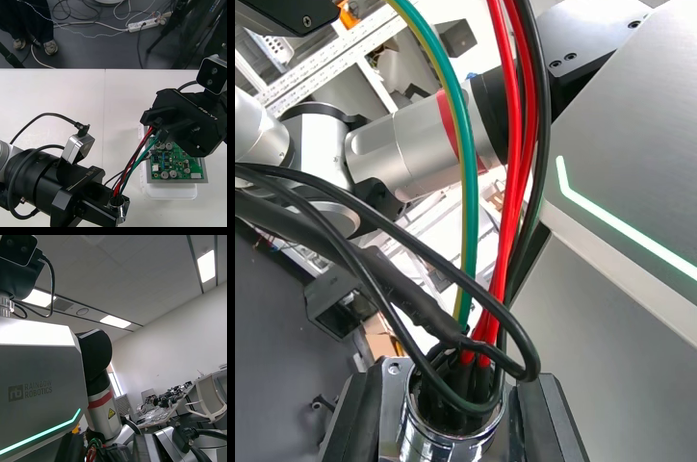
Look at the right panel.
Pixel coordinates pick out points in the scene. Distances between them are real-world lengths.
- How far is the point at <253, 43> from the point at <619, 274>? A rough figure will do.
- Just about 2.4 meters.
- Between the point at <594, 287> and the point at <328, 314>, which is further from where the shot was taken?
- It's the point at <328, 314>.
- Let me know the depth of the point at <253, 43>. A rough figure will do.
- Somewhere near 2.0 meters.
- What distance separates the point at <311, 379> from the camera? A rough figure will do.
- 2.2 meters or so.
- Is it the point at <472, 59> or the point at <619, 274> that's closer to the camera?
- I'd say the point at <619, 274>.
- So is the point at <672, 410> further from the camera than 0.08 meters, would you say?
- Yes.
